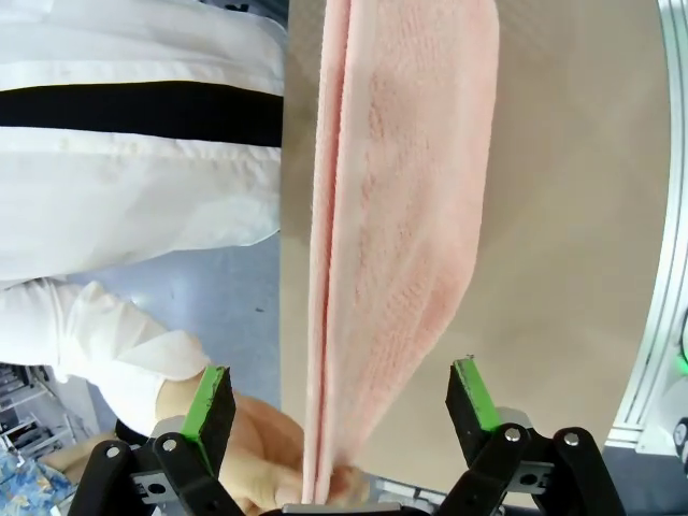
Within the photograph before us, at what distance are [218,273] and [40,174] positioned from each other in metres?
1.652

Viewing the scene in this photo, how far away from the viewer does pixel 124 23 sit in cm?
34.7

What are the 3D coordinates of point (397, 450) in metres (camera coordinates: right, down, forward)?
(0.099, 0.337, 0.643)

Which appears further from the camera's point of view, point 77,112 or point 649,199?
point 649,199

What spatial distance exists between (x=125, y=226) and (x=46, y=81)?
0.667 ft

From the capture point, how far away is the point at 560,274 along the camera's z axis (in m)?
0.482

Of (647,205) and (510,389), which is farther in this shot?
(510,389)

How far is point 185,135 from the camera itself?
447mm

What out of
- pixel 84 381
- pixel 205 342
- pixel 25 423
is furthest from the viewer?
pixel 25 423

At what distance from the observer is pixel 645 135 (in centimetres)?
39.2

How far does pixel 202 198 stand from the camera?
0.510 meters

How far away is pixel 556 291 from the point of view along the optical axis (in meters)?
0.489

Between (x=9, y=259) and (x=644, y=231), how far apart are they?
2.566ft

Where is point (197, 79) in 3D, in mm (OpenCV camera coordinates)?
(-189, -241, 444)

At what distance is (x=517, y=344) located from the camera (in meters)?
0.524

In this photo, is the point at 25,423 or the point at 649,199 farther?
the point at 25,423

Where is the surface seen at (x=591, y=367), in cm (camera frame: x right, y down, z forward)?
(36.9, 15.2, 48.0)

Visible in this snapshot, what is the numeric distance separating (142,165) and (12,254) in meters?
0.185

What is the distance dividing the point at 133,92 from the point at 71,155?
0.348ft

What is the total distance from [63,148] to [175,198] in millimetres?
174

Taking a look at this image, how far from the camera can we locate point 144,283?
2.215 metres

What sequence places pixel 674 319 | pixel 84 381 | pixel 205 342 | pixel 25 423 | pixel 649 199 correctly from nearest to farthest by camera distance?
pixel 649 199
pixel 674 319
pixel 205 342
pixel 84 381
pixel 25 423

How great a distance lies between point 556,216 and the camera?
0.471 m
